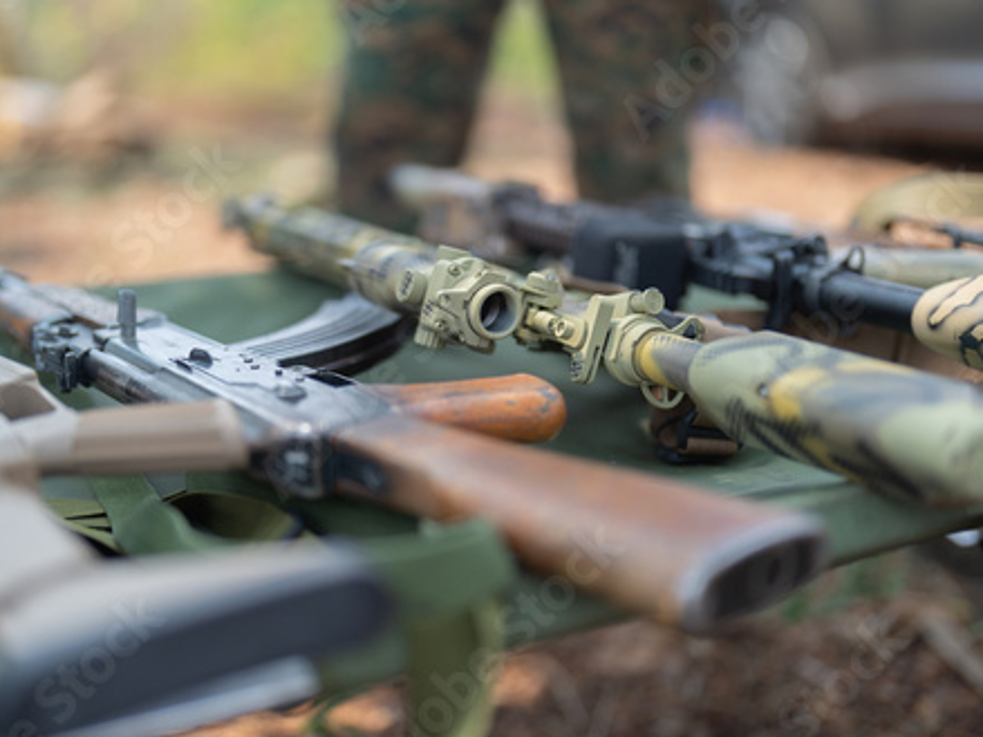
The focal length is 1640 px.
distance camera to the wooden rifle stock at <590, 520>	63 cm
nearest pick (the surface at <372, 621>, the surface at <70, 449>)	The surface at <372, 621>
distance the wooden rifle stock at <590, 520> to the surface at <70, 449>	22 cm
